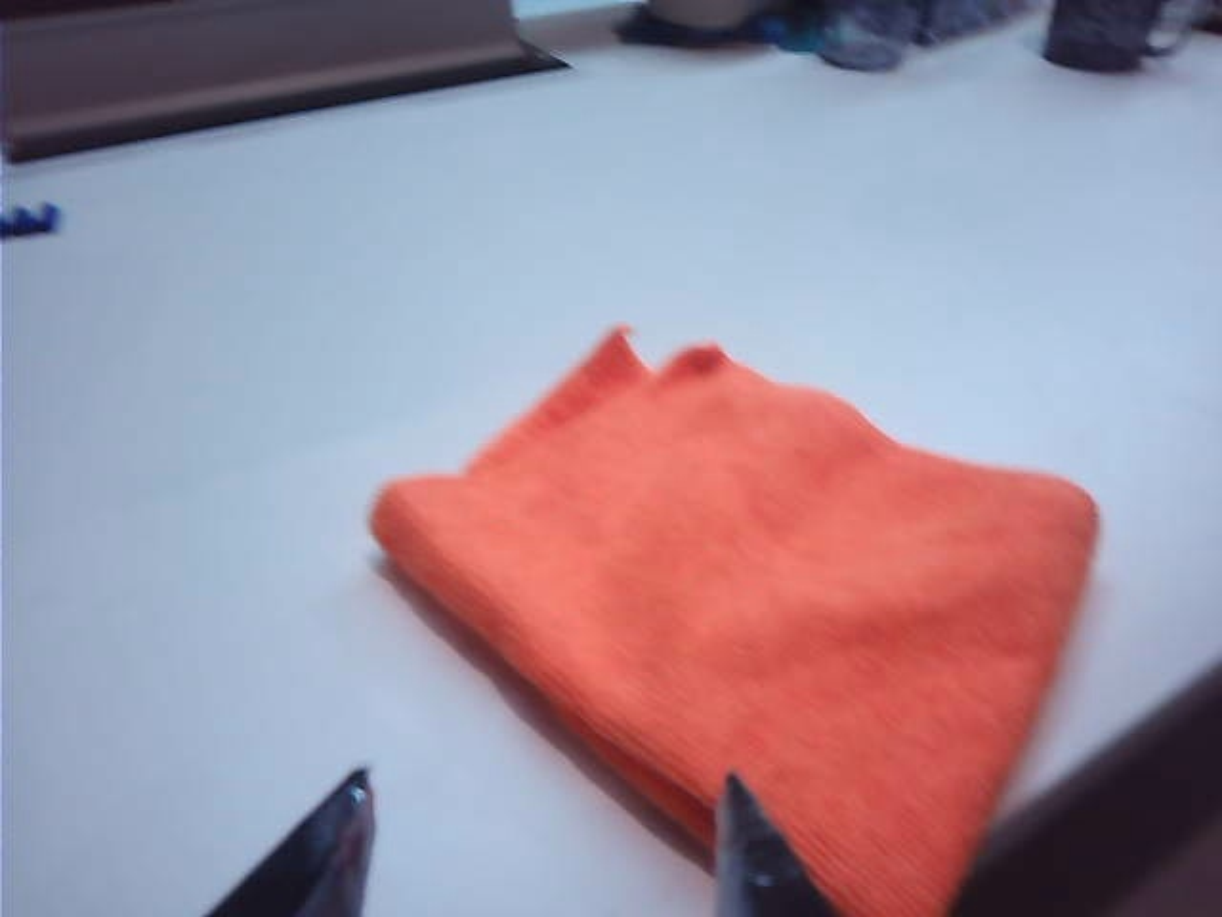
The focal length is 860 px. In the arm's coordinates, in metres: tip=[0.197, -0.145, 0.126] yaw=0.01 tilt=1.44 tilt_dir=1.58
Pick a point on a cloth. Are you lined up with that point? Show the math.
Cloth: at (764, 595)
Spot straight below the gripper: below the image
Offset right in the image ≈ 0.043 m
Offset up in the image ≈ 0.116 m
Image right, in the arm's axes = (cos(yaw), sin(yaw)) = (cos(0.01), sin(0.01)) = (1.000, 0.010)
Image up, in the arm's axes = (-sin(yaw), cos(yaw)) = (-0.010, 1.000)
Move = offset right × image right + offset up × image up = 0.043 × (1.000, 0.010) + 0.116 × (-0.010, 1.000) = (0.042, 0.116) m
New position = tip + move = (0.197, -0.145) + (0.042, 0.116) = (0.239, -0.029) m
Length of the move = √(0.042² + 0.116²) = 0.123 m
Lined up (within 0.02 m)? 0.123 ≥ 0.02, so no
